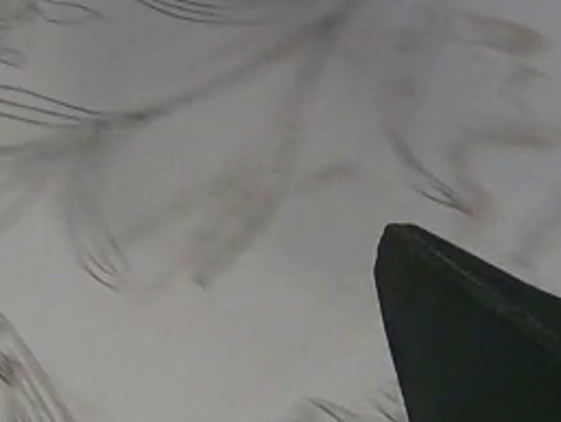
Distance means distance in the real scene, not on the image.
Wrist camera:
distance the point at (x=452, y=147) to the point at (x=18, y=388):
13.2 cm
depth reading for the point at (x=341, y=193):
23.3 cm
the point at (x=53, y=180) camera depth:
22.5 cm
range the point at (x=468, y=36) to the point at (x=341, y=193):
5.3 cm
depth at the point at (x=20, y=300):
22.6 cm
distance from camera to the point at (x=452, y=147):
23.5 cm
depth to the point at (x=468, y=36):
23.4 cm
the point at (x=53, y=226) depth from viewpoint:
22.5 cm
